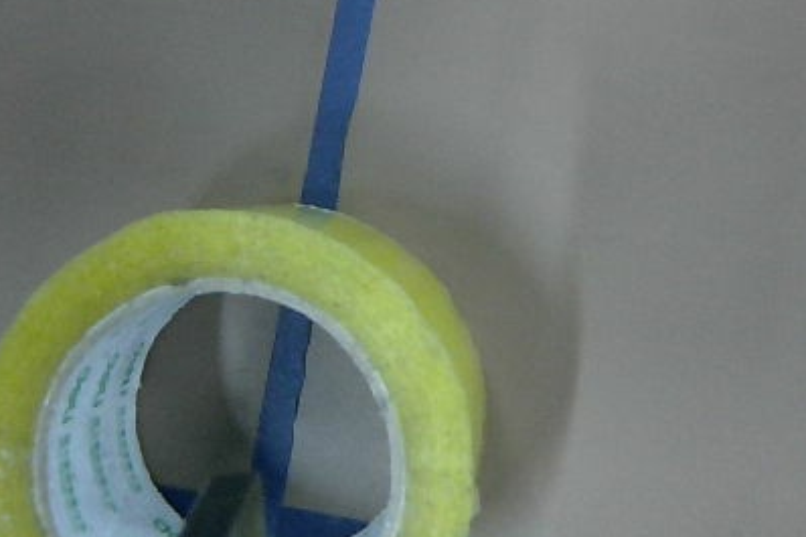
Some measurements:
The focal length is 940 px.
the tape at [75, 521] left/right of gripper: Left
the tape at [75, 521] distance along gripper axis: 0.046 meters
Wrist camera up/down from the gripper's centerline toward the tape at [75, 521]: Down
